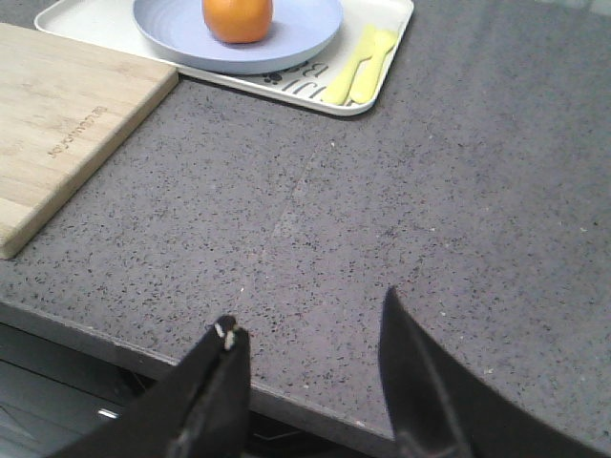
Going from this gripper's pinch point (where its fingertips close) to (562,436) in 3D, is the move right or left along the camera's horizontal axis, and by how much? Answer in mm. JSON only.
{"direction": "right", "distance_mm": 32}

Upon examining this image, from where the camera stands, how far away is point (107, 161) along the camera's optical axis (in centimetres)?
39.9

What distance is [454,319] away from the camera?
1.017 feet

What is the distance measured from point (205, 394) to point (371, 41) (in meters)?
0.520

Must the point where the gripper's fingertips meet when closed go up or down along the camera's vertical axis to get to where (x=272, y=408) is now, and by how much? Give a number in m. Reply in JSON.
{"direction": "down", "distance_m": 0.079}

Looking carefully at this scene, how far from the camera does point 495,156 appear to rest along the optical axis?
0.423m

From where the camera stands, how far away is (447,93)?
1.597ft

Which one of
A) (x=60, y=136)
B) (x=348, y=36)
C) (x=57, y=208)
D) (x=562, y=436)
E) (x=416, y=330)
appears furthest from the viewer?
(x=348, y=36)

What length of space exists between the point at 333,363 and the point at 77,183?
0.243 metres

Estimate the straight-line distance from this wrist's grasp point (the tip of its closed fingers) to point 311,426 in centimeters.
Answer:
17.9

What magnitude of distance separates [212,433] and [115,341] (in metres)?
0.231

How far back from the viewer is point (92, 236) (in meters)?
0.346

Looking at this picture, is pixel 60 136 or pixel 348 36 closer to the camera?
pixel 60 136

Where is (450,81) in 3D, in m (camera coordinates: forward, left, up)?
(0.502, -0.157, 0.145)

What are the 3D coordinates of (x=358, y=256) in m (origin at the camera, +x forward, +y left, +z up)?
(0.340, -0.041, -0.028)

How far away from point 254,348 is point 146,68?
1.029 ft

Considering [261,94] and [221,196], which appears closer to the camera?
[221,196]

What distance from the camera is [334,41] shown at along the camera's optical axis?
545 millimetres

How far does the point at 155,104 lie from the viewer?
44.6cm

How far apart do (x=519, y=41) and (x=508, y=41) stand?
1.4 cm

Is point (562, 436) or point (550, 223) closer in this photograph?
point (562, 436)

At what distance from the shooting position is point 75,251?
336 millimetres

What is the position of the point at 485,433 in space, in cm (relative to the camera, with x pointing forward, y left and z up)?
(6.5, -2.5, -2.9)

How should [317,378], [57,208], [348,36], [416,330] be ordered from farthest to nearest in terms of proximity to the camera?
[348,36] → [57,208] → [317,378] → [416,330]

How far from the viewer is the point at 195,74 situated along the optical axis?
1.550 feet

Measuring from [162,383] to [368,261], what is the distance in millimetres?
264

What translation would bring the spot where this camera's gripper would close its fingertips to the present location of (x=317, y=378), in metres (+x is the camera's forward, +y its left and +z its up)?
(0.162, -0.006, -0.063)
